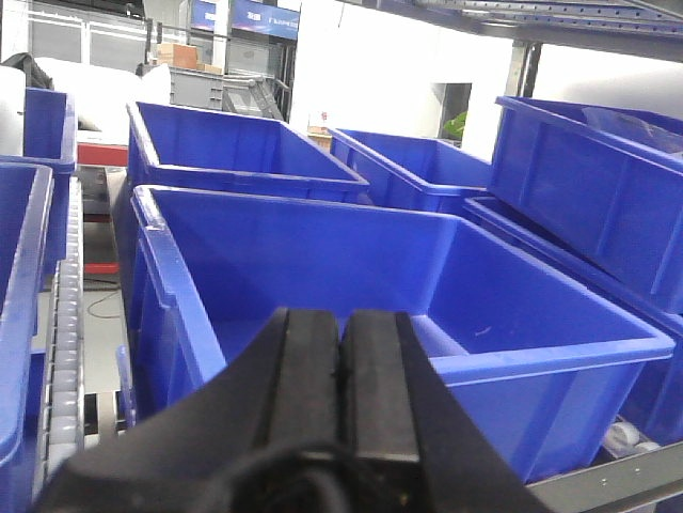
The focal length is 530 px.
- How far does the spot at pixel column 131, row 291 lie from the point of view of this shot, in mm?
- About 603 mm.
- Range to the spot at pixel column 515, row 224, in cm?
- About 84.0 cm.
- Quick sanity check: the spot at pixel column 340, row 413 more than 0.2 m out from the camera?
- No.
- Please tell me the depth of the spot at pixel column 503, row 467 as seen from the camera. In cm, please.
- About 7.1 cm.
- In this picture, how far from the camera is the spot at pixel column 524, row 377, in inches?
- About 16.8 in.
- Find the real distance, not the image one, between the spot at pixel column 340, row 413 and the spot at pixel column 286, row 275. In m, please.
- About 0.607 m.
